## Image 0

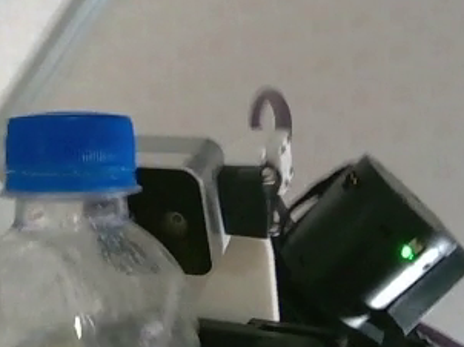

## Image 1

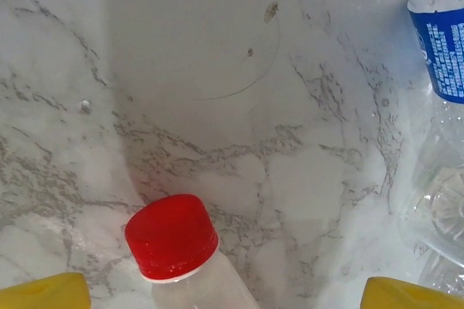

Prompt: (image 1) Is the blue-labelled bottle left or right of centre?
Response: right

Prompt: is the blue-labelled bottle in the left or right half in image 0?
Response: left

